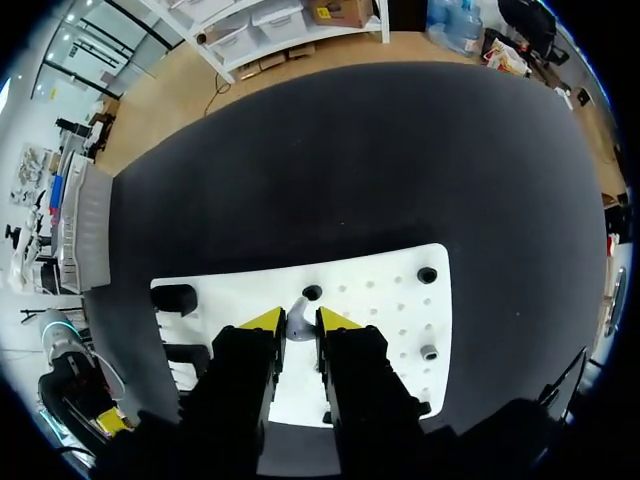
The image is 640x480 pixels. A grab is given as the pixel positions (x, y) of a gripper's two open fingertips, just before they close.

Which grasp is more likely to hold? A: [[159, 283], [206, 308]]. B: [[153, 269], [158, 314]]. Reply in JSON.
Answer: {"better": "A", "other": "misses"}

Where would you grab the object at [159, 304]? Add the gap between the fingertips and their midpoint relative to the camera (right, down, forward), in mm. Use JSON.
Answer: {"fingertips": [[177, 273], [183, 320]], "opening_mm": 49, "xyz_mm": [-126, 64, 175]}

